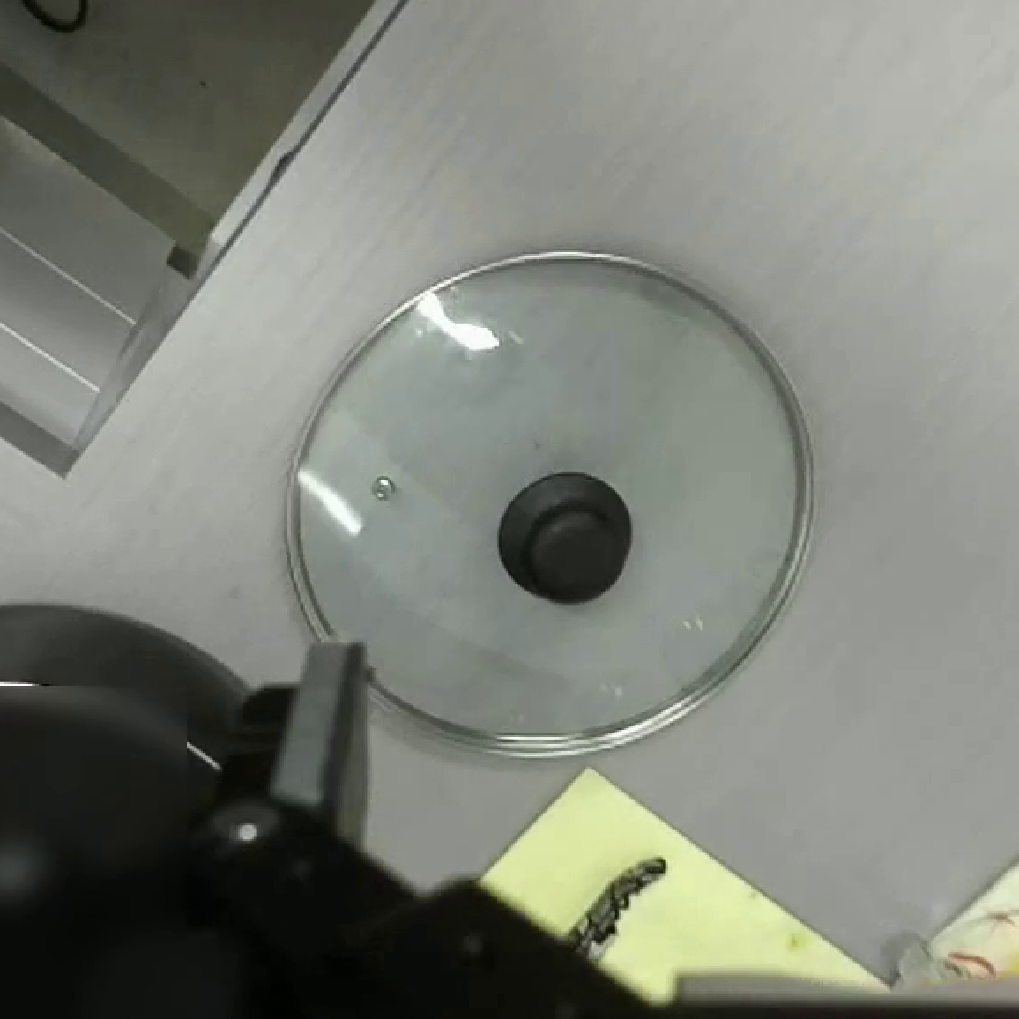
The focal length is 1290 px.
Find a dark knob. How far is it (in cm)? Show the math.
Position in the image: (566, 522)
Edges: (505, 514), (626, 558)
Span in pixels = √((626 − 505)² + (558 − 514)²) = 129 px
Real span ≈ 5.7 cm
Depth = focal length × real span / span in pixels = 1290 × 5.7 / 129 = 57.0 cm
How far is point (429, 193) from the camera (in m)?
0.547
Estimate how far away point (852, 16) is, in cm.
53.8
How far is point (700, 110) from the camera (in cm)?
54.6
